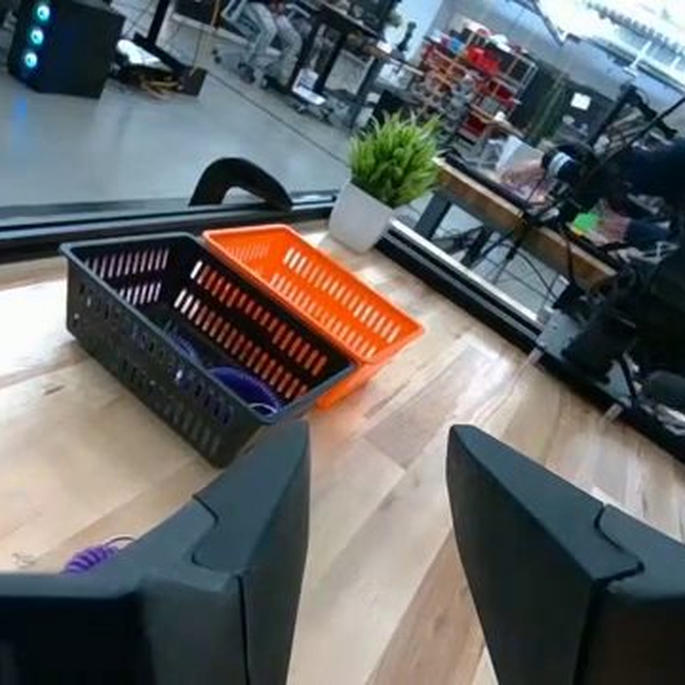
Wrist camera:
Query: What distance is the black basket at (198, 332) from the robot's fingertips? No need to be exact.
Result: Roughly 34 cm
